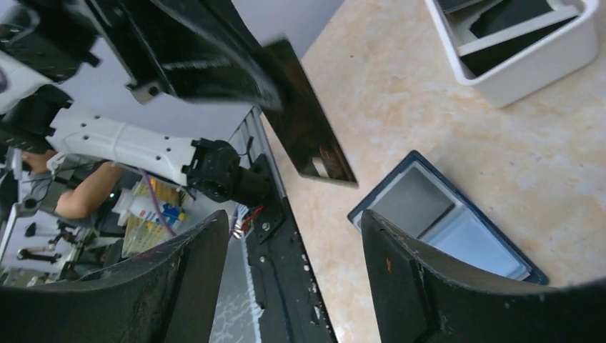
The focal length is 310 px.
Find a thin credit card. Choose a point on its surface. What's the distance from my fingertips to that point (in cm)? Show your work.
Where the fingertips would meet: pixel (294, 216), depth ≈ 14.9 cm
Thin credit card: pixel (299, 123), depth ≈ 16.3 cm
Forward = object depth - fingertip depth = 16.3 - 14.9 = 1.4 cm
Right of the fingertips ≈ 0.2 cm
Down from the fingertips ≈ -4.7 cm
Total distance = √(forward² + right² + down²) = √(1.4² + 0.2² + (-4.7)²) = 4.9 cm
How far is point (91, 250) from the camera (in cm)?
262.0
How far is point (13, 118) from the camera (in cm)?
40.8
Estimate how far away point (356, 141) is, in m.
0.444
